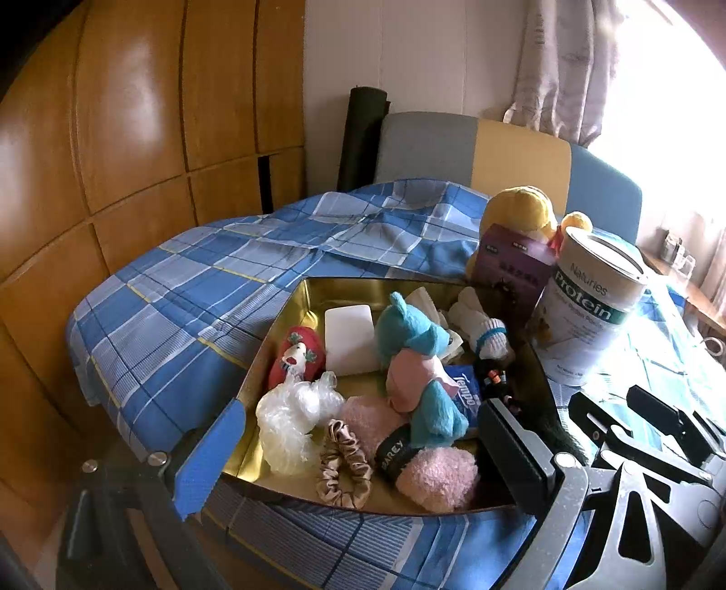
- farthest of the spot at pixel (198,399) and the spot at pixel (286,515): spot at pixel (198,399)
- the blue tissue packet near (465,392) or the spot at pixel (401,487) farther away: blue tissue packet near (465,392)
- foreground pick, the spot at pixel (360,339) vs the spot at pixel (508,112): spot at pixel (360,339)
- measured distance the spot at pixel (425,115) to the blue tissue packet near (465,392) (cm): 105.0
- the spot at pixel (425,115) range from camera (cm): 84.6
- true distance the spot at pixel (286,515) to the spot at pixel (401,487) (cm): 9.5
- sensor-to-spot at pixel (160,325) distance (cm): 35.8
